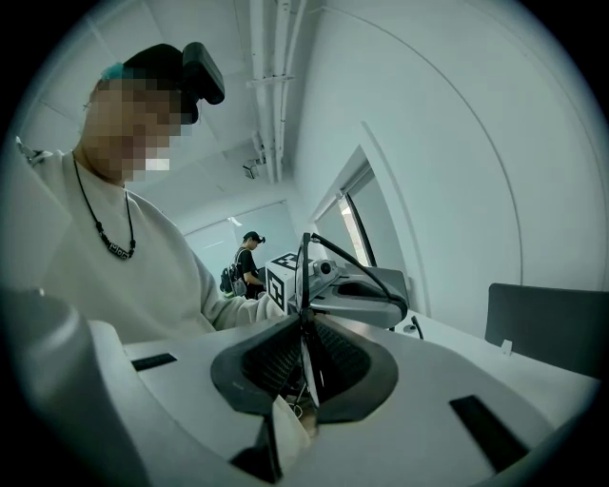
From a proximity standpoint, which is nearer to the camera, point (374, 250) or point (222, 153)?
point (374, 250)

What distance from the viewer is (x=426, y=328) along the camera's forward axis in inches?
18.95

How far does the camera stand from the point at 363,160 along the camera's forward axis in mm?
949

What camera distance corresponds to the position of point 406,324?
1.881ft

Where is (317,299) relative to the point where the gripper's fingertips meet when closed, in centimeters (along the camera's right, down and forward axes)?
(1.9, 1.6, 6.1)

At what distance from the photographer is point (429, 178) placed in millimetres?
454

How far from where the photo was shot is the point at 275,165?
2306 millimetres

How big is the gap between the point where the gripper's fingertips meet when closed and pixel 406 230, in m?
0.745

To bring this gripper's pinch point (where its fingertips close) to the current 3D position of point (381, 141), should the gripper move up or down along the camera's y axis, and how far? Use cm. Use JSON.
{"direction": "up", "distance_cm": 58.9}

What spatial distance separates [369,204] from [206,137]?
2.728 metres

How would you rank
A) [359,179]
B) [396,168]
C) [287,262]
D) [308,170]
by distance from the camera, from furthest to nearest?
[308,170], [359,179], [396,168], [287,262]

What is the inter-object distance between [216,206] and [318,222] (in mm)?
1917

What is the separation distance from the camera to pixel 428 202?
19.53 inches

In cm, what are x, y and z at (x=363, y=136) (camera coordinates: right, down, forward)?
(32.7, -61.5, 68.3)

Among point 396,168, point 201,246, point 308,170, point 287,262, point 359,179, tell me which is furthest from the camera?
point 201,246

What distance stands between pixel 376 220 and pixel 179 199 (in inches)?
132.42

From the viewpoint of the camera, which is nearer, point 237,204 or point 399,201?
point 399,201

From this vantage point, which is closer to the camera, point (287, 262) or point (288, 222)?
point (287, 262)

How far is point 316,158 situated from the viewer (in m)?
1.427

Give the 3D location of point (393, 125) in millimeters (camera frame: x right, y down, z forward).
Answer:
(406, -557, 500)

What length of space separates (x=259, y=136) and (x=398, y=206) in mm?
2355

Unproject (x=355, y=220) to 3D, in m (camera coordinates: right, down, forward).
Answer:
(0.492, -0.232, 1.411)

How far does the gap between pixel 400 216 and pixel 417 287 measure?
39.8cm

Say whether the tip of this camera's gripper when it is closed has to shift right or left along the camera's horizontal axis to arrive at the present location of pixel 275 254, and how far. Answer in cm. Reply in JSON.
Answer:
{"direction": "left", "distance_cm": 56.4}

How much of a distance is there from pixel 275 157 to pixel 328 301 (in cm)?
250.3

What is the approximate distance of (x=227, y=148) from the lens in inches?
88.85

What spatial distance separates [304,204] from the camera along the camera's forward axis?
253.2 centimetres
